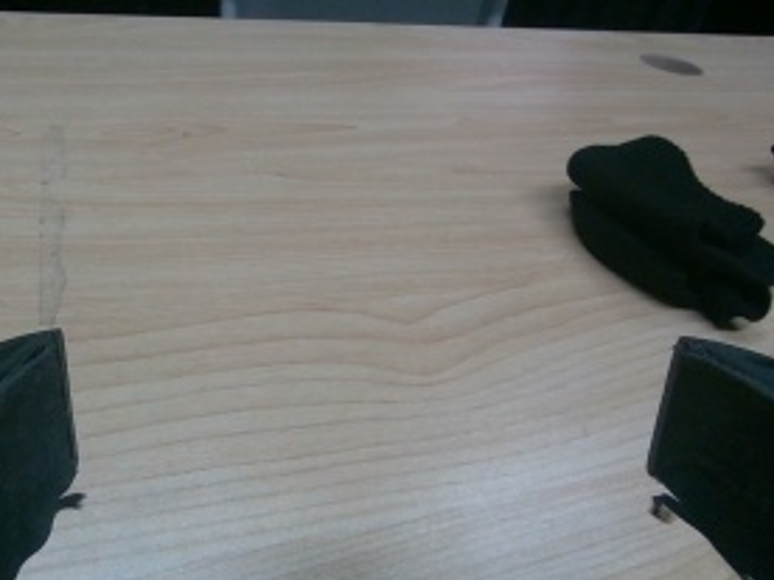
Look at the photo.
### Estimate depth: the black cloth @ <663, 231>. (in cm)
23.4 centimetres or so.

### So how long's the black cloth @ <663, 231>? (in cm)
I'd say 10.0 centimetres.

